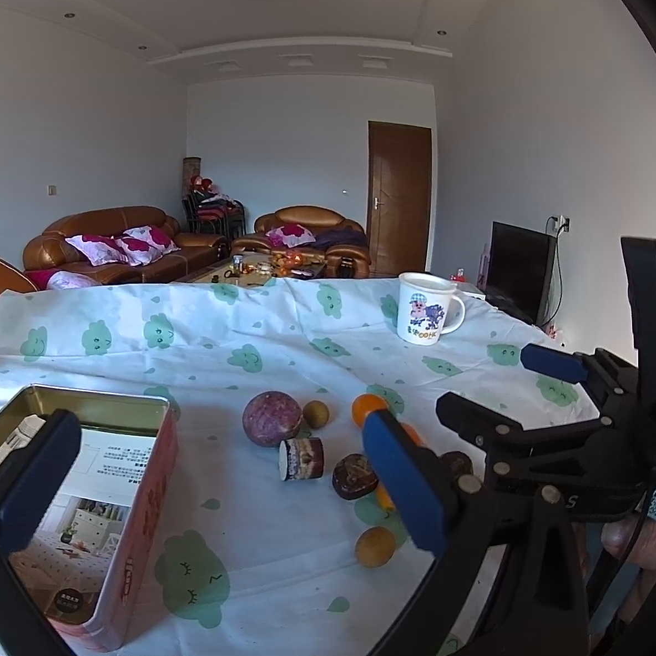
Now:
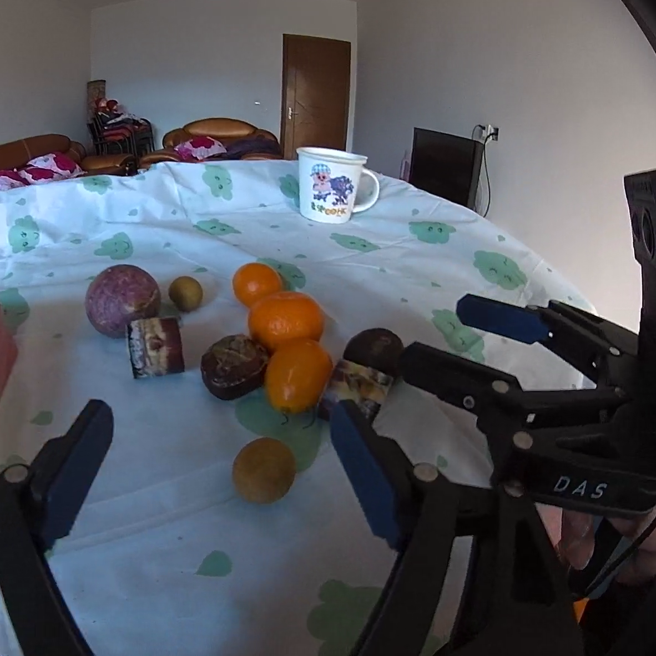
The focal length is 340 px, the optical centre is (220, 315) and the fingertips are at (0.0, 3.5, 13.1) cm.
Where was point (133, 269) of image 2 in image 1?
[286, 398]
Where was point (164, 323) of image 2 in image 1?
[312, 444]
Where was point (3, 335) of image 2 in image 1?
[173, 435]
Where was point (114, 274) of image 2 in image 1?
[272, 401]
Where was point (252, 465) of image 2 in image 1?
[371, 544]
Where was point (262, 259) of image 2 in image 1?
[371, 386]
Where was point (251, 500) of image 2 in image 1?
[366, 565]
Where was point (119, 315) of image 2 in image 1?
[274, 433]
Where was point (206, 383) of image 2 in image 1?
[335, 487]
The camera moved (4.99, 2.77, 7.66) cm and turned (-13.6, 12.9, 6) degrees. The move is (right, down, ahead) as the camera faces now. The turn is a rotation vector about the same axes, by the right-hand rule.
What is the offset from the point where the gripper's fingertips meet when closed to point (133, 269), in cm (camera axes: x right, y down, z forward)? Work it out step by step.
Match in image 1: (286, 398)
Lens distortion: too large to triangulate
Depth ≈ 21.0 cm
Right of the camera = (x - centre x) · depth / focal length = (133 - 220) · 21.0 / 340 = -5.4 cm
Down from the camera = (y - centre y) · depth / focal length = (269 - 315) · 21.0 / 340 = -2.8 cm
From the fingertips = (right, down, depth) - fingertips = (-5.4, -2.8, 21.0) - (0.0, 3.5, 13.1) = (-5.4, -6.3, 7.9) cm
Between the fingers? no
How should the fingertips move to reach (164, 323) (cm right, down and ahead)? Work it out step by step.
Match in image 1: (312, 444)
Lens distortion: too large to triangulate
Depth ≈ 18.2 cm
Right of the camera = (x - centre x) · depth / focal length = (164 - 220) · 18.2 / 340 = -3.0 cm
Down from the camera = (y - centre y) · depth / focal length = (323 - 315) · 18.2 / 340 = 0.4 cm
From the fingertips = (right, down, depth) - fingertips = (-3.0, 0.4, 18.2) - (0.0, 3.5, 13.1) = (-3.0, -3.1, 5.1) cm
Between the fingers? no
